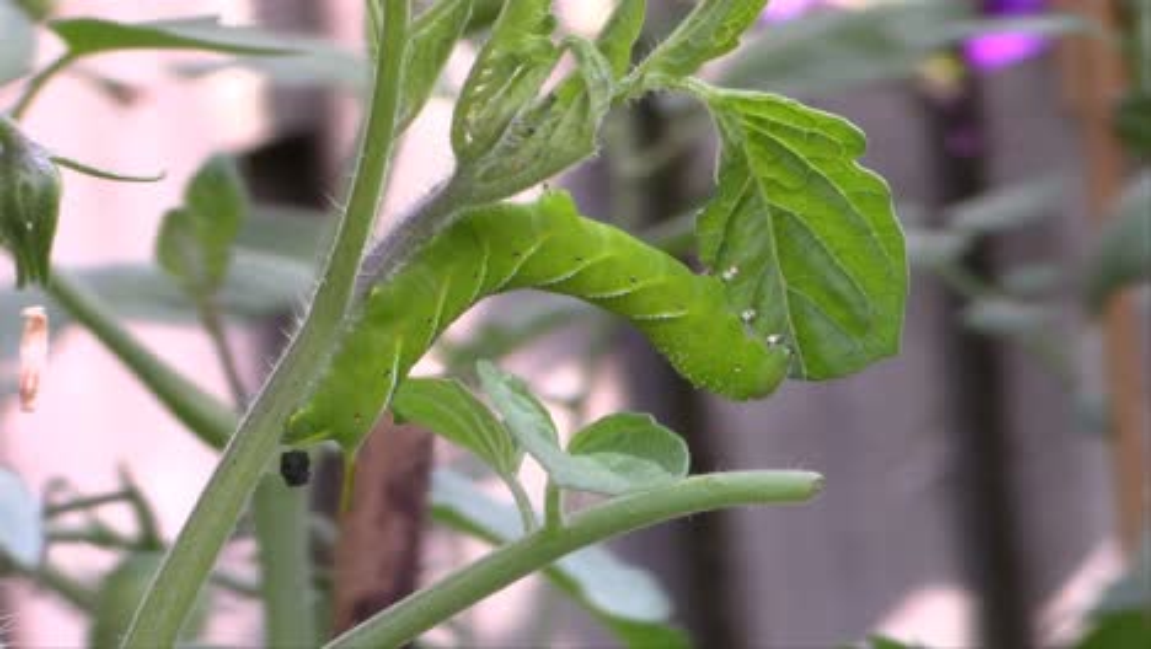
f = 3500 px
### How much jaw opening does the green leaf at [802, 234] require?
~1.0 in

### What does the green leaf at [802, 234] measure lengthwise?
~1.5 in

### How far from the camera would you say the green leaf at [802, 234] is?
~18.1 in

